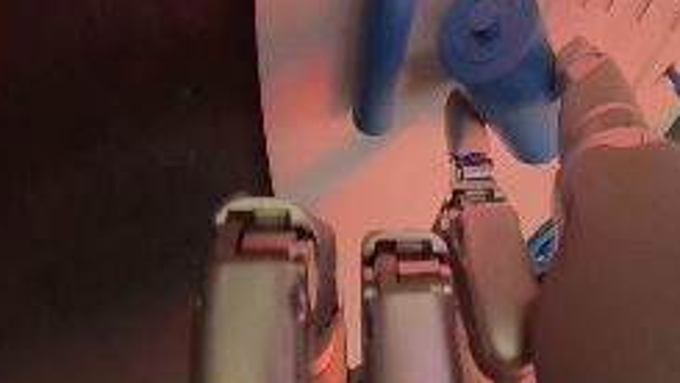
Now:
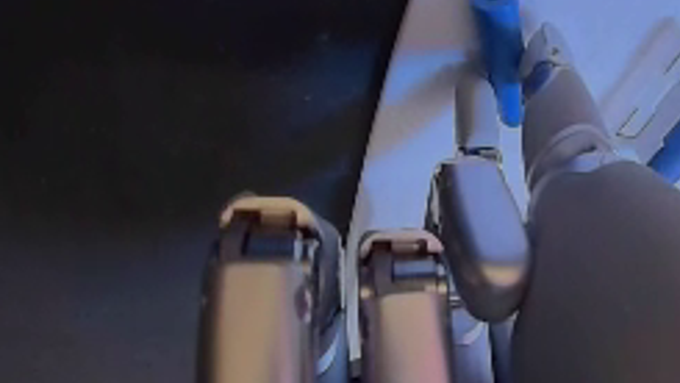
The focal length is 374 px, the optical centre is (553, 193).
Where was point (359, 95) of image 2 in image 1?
[242, 134]
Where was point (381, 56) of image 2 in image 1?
[250, 87]
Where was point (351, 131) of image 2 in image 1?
[248, 171]
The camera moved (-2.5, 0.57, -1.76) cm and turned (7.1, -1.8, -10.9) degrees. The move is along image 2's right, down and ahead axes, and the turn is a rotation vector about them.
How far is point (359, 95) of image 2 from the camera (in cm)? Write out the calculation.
Same point in image 1: (242, 134)
Lens distortion: too large to triangulate
Estimated depth ≈ 11.6 cm
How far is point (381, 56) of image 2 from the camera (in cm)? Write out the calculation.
Same point in image 1: (250, 87)
Lens distortion: too large to triangulate
Estimated depth ≈ 11.1 cm
